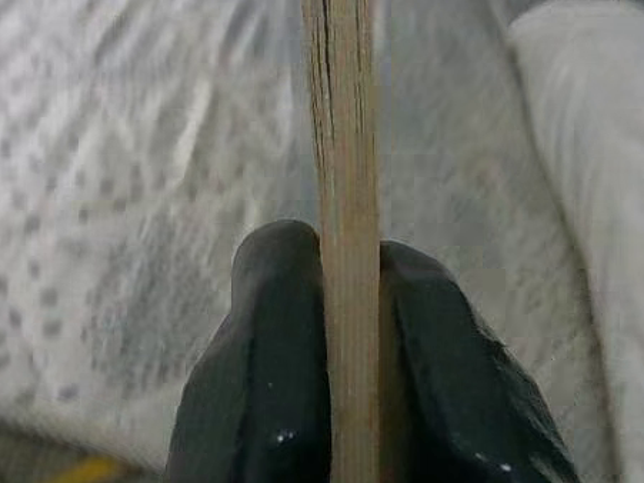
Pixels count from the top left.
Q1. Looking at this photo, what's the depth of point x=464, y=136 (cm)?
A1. 56.1cm

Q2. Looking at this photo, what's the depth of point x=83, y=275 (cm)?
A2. 29.6cm

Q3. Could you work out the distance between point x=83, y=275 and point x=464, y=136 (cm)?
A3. 39.0cm

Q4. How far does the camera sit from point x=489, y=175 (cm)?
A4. 54.4cm

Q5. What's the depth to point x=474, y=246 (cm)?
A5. 47.0cm

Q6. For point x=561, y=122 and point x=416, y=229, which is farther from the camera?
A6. point x=561, y=122

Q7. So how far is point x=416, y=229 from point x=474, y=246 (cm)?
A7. 5.8cm

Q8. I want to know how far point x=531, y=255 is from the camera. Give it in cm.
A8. 50.8cm

